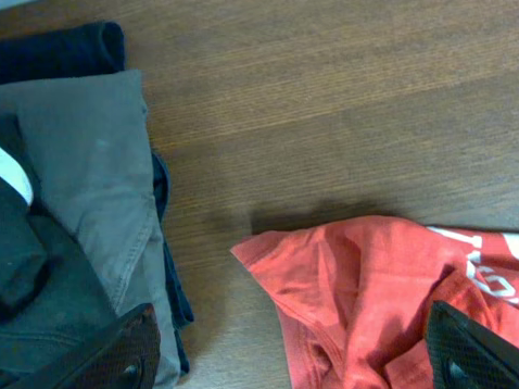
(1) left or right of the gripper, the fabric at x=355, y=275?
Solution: Right, judging by the image.
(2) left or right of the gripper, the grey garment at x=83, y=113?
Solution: Left, judging by the image.
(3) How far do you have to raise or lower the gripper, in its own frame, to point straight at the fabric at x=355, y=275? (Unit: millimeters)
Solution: For the arm to point straight at the fabric at x=355, y=275, its up/down shift in the tool frame is 89 mm down.
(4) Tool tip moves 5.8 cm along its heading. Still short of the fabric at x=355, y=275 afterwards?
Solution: yes
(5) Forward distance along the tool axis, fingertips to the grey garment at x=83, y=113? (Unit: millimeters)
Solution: Roughly 154 mm ahead of the tips.
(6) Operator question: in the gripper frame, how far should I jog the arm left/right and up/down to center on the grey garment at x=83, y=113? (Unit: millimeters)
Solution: Move the gripper 136 mm left and 21 mm up.
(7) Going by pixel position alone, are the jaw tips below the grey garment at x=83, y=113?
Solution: Yes.
